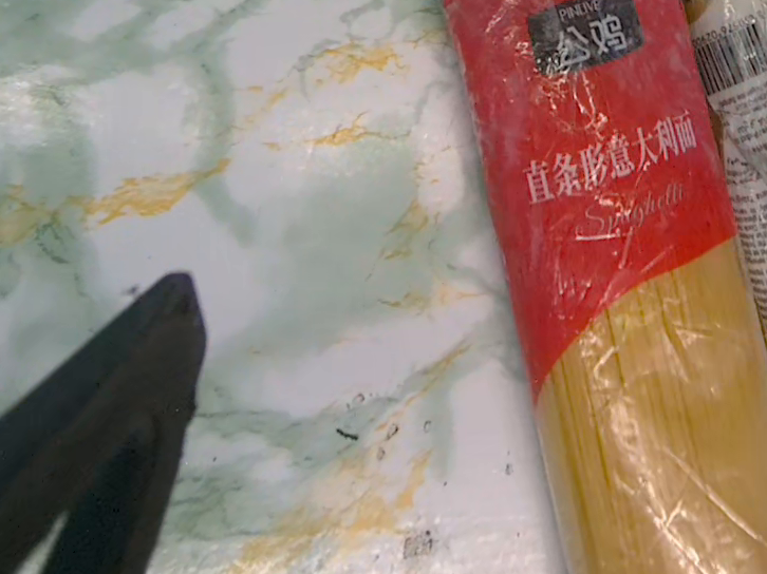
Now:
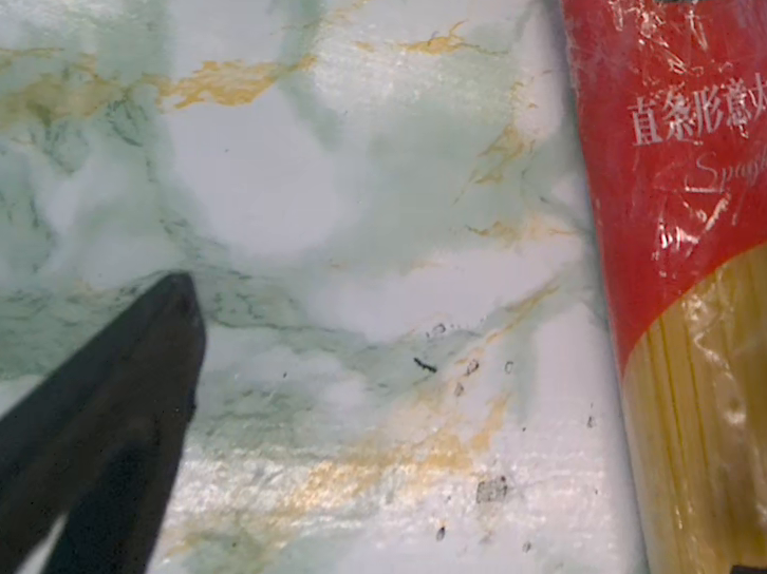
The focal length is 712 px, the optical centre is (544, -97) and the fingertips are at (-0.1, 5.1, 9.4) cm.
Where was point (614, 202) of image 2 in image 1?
[518, 257]
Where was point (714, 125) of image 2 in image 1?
[600, 178]
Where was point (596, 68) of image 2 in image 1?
[494, 138]
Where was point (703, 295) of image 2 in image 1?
[597, 331]
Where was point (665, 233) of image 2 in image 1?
[561, 280]
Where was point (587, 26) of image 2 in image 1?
[485, 101]
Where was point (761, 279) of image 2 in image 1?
[651, 310]
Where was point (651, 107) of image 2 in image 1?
[543, 168]
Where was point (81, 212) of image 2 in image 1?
[15, 330]
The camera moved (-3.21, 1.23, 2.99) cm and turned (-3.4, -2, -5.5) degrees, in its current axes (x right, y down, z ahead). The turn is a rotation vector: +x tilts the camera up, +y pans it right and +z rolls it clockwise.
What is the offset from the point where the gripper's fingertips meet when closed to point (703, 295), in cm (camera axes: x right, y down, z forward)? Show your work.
Match in image 1: (597, 331)
Lens distortion: small
Corrected for the turn = (597, 331) rotated by (3.4, 2, 5.5) degrees = (582, 280)
Disparity in x = 582 − 703 = -121 px
Pixels from centre = 582 − 544 = 38 px
Depth = (focal length × move right − pixels from centre × move ahead) ÷ disparity = (712 × (-3.21) − 38 × 2.99) ÷ (-121) = (-2285.52 − 113.62) ÷ (-121) = -2399.14 ÷ (-121) = 19.8 cm
Right of the camera ≈ 4.4 cm
Down from the camera ≈ 10.3 cm
From the fingertips = (right, down, depth) − fingertips = (4.4, 10.3, 19.8) − (-0.1, 5.1, 9.4) = (4.5, 5.2, 10.4) cm
Between the fingers? no
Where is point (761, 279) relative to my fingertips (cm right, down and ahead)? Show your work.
Match in image 1: (651, 310)
Lens distortion: small
Corrected for the turn = (651, 310) rotated by (3.4, 2, 5.5) degrees = (636, 267)
Disparity in x = 636 − 761 = -125 px
Pixels from centre = 636 − 544 = 92 px
Depth = (focal length × move right − pixels from centre × move ahead) ÷ disparity = (712 × (-3.21) − 92 × 2.99) ÷ (-125) = (-2285.52 − 275.08) ÷ (-125) = -2560.6 ÷ (-125) = 20.5 cm
Right of the camera ≈ 6.2 cm
Down from the camera ≈ 10.2 cm
From the fingertips = (right, down, depth) − fingertips = (6.2, 10.2, 20.5) − (-0.1, 5.1, 9.4) = (6.3, 5.1, 11.1) cm
Between the fingers? no
